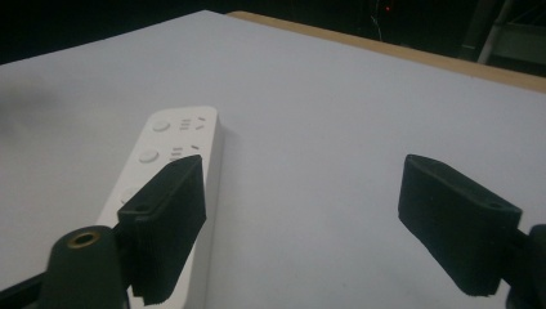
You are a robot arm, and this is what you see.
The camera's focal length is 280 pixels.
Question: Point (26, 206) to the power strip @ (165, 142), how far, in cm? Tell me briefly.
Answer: Measured point to point, point (26, 206) and the power strip @ (165, 142) are 13 centimeters apart.

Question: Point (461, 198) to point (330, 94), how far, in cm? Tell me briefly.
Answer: Measured point to point, point (461, 198) and point (330, 94) are 30 centimeters apart.

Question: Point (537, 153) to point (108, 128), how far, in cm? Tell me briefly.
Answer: Measured point to point, point (537, 153) and point (108, 128) are 44 centimeters apart.

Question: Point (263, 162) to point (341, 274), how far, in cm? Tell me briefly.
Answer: Measured point to point, point (263, 162) and point (341, 274) are 12 centimeters apart.

